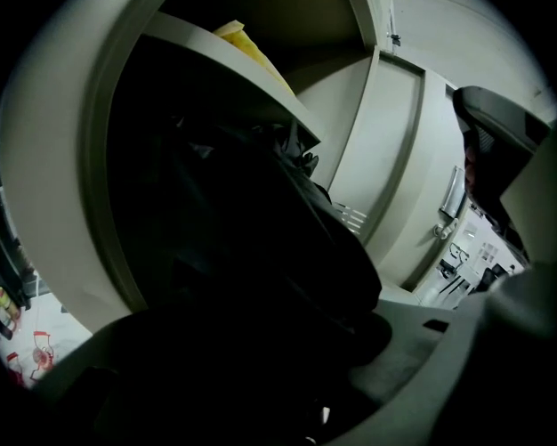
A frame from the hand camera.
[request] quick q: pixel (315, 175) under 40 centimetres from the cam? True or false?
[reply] true
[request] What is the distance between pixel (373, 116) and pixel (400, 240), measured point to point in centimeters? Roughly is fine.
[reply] 22 centimetres
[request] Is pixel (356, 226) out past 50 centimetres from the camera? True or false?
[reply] false
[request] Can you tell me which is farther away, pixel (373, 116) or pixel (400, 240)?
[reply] pixel (400, 240)
